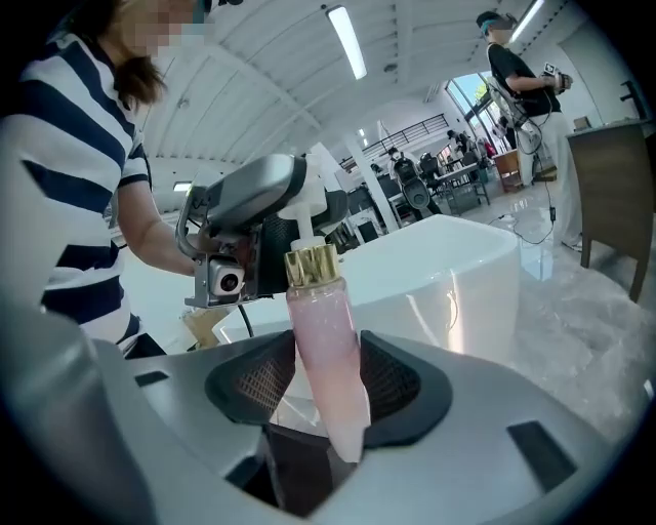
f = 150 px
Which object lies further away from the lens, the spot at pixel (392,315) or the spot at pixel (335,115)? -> spot at pixel (335,115)
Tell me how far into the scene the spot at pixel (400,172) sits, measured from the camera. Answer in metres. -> 2.06
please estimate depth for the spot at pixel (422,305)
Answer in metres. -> 0.31
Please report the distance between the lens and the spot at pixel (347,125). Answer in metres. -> 2.51
